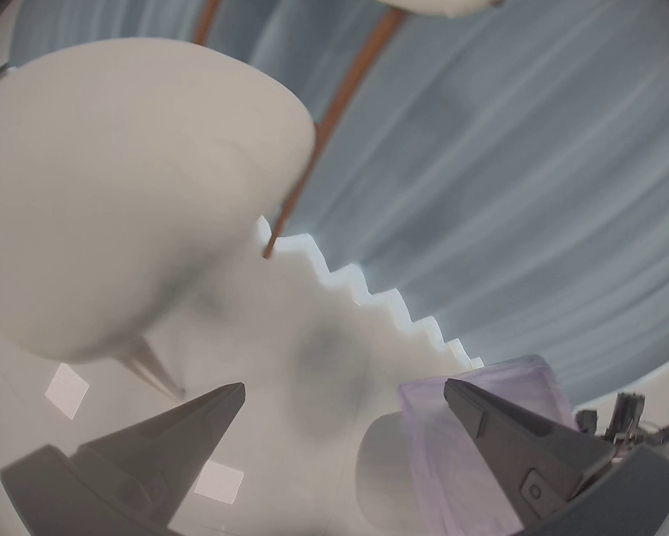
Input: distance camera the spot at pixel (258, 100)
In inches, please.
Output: 6.0
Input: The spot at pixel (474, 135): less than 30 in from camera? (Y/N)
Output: Y
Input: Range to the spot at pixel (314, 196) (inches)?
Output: 21.8
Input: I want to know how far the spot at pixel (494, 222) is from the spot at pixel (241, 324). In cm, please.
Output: 70.7
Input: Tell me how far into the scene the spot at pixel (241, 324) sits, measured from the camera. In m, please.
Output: 0.472
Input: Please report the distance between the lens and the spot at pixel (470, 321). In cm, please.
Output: 71.2
